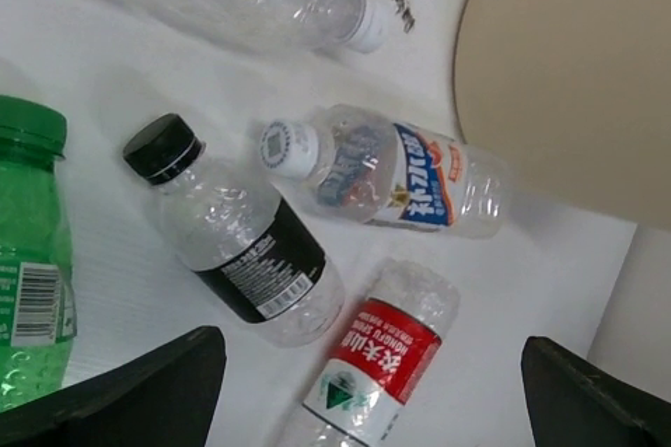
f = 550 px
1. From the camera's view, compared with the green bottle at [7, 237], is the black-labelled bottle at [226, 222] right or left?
Right
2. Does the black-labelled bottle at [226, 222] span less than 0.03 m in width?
No
